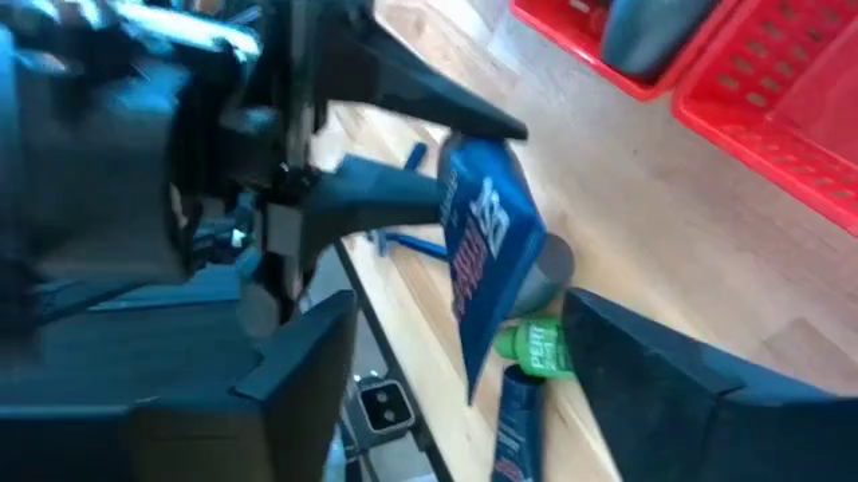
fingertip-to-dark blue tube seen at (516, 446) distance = 21 cm.
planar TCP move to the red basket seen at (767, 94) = Right: 14 cm / up: 5 cm.
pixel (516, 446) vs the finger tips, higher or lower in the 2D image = Lower.
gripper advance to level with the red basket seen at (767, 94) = 10 cm.
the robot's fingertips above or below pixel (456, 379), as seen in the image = Above.
